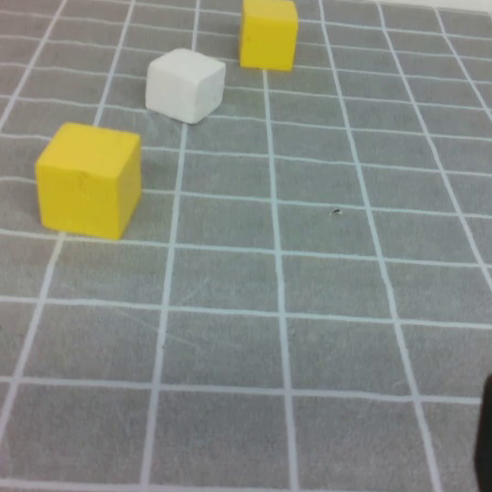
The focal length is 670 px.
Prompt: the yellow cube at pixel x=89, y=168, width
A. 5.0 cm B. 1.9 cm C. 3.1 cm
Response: A.

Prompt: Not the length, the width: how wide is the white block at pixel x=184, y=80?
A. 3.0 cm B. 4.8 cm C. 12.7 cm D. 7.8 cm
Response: B.

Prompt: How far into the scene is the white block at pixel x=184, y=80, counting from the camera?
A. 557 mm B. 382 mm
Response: B.

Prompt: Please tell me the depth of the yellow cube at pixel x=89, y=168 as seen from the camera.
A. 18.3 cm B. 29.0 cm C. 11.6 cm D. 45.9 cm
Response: B.

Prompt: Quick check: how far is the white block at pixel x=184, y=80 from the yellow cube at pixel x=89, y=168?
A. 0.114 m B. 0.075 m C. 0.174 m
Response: A.

